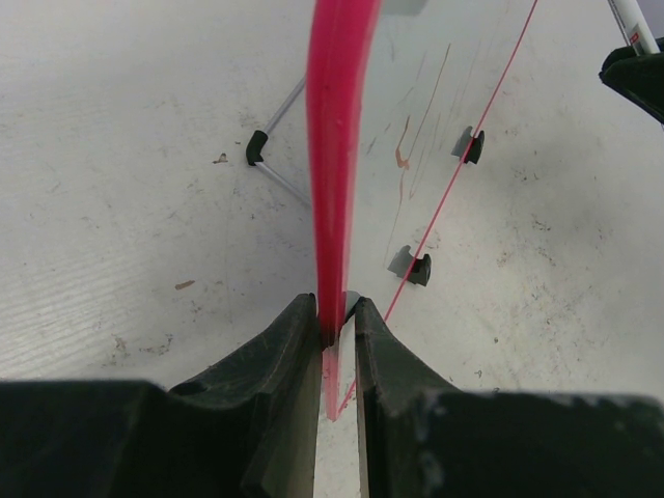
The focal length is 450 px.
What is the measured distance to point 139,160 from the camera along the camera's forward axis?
0.960 feet

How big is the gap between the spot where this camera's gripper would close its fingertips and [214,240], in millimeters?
175

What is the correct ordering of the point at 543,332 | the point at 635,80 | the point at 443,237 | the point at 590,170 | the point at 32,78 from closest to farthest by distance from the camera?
the point at 635,80 < the point at 32,78 < the point at 443,237 < the point at 543,332 < the point at 590,170

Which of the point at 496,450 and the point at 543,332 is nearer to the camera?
the point at 496,450

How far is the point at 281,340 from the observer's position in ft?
0.333

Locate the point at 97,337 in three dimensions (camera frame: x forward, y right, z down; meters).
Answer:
(0.261, -0.134, 0.051)

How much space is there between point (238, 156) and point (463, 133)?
0.234 meters

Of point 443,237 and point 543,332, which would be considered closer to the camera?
point 443,237

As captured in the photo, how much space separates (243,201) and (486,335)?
0.242 meters

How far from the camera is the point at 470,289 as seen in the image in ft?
1.308

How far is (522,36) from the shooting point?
0.520 m

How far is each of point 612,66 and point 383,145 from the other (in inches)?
7.37

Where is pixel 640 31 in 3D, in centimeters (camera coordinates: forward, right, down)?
(23.7, 16.9, -11.9)

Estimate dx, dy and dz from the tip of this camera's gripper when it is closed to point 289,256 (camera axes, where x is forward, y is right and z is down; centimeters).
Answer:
(17.6, -3.1, -1.3)

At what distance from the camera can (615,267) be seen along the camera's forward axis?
510mm

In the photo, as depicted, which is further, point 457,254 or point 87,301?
point 457,254

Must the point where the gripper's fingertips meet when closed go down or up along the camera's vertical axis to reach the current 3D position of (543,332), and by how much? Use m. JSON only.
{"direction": "down", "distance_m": 0.063}

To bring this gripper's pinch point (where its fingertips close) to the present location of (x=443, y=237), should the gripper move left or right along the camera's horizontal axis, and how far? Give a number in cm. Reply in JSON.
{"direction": "right", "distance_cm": 9.8}

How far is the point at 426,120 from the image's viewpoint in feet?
1.393

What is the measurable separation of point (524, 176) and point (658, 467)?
482 millimetres

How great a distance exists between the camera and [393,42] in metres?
0.428

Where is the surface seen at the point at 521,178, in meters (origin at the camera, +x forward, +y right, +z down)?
(0.463, 0.199, -0.074)

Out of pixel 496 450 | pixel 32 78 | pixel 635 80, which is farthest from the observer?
pixel 32 78

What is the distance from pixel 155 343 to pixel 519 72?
47.0 cm

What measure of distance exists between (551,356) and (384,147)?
0.261 metres

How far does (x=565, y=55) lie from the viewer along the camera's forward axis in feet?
1.818

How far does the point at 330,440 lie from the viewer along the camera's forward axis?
0.310 meters
